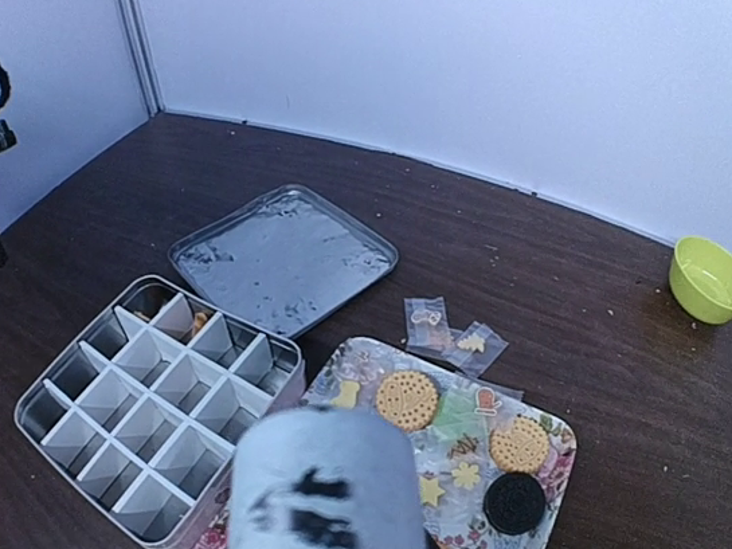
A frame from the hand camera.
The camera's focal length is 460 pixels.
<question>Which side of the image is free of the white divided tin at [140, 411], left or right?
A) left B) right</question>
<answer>B</answer>
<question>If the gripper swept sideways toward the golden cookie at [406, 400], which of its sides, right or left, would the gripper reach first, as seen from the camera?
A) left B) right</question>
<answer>A</answer>
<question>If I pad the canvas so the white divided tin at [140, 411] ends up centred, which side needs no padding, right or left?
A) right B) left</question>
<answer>A</answer>
